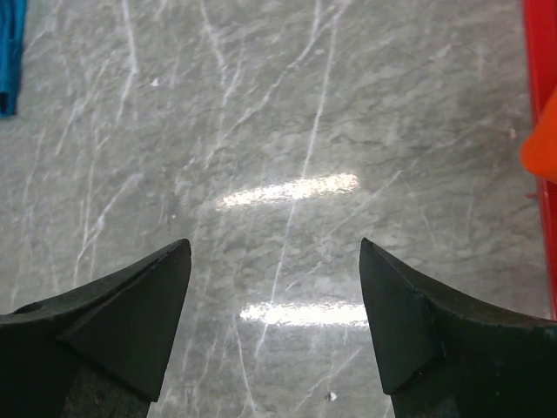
Query: From the camera's point of view, how much farther is the point at [104, 156] than the point at [424, 389] (inches)?
Result: Around 13.9 inches deeper.
Query: Depth estimate for the point at [344, 323], please. Give it in inches.
Result: The depth is 11.9 inches.
Query: Depth of the point at [97, 257] minus depth of the point at [341, 336] (inches)?
Result: About 5.2 inches.
Query: Depth of the point at [492, 12] from the viewer (inches)?
Result: The camera is 10.2 inches from the point at [492, 12].
Query: Roughly how far is the point at [104, 156] from the point at [492, 12] in the actual scene (inches)?
Result: About 17.1 inches, straight-line.
Query: Judge whether the point at [447, 58] lies more than 7 inches away from the camera. Write 1 for yes and 0 for no.
Result: 1
Query: Length of the straight line joining the point at [447, 58] and the point at [97, 257] (inches)?
Result: ~17.6 inches
